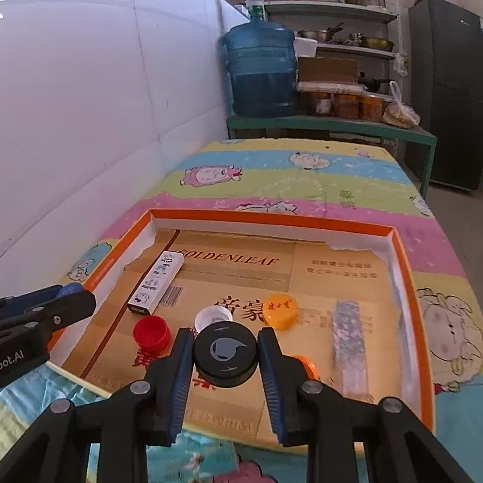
width (the yellow-orange cap at pixel (279, 309)): 3 centimetres
the red cap at pixel (150, 332) → the black bottle cap at pixel (224, 348) length: 12 centimetres
sensor-to-yellow-orange cap at pixel (279, 309) distance: 22 centimetres
estimated depth of the red cap at pixel (150, 332): 22 centimetres
the black bottle cap at pixel (224, 348) compared to the cartoon-print blanket at pixel (340, 180), nearer: The black bottle cap
